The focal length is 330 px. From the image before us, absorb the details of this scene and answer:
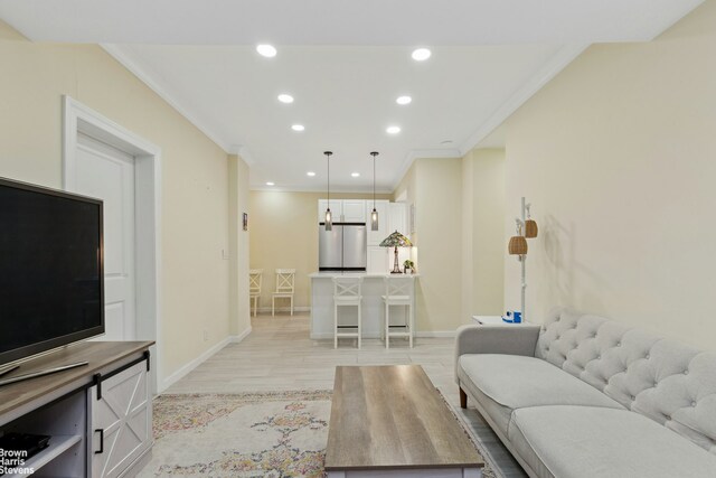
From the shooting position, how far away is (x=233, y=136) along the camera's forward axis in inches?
174

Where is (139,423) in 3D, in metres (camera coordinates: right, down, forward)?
(-1.26, 1.06, 1.92)

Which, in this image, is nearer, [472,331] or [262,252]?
[472,331]

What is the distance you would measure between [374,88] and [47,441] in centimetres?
317

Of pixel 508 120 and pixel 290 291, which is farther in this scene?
pixel 290 291

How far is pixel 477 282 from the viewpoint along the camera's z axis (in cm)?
454

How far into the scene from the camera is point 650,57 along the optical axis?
6.23 feet

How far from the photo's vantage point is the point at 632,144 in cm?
200

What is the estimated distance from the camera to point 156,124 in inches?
119

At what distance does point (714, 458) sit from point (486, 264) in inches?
133

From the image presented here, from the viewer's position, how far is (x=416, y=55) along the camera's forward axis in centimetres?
254

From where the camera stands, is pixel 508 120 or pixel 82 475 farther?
pixel 508 120

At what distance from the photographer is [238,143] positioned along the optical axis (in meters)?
4.74

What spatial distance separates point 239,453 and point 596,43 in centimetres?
350

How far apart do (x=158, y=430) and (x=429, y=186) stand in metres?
4.26

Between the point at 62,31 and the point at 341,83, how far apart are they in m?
1.89

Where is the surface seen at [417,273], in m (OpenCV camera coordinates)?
(0.92, 0.53, 5.13)

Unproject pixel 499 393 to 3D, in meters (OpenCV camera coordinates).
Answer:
(0.79, 0.87, 1.88)

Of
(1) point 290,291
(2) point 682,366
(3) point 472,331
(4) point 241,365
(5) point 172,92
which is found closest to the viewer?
(2) point 682,366

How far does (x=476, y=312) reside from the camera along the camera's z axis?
14.8ft

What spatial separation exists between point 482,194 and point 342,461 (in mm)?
4026

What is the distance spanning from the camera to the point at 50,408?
4.95ft

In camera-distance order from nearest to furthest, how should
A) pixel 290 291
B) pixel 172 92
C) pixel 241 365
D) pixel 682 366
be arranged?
pixel 682 366
pixel 172 92
pixel 241 365
pixel 290 291
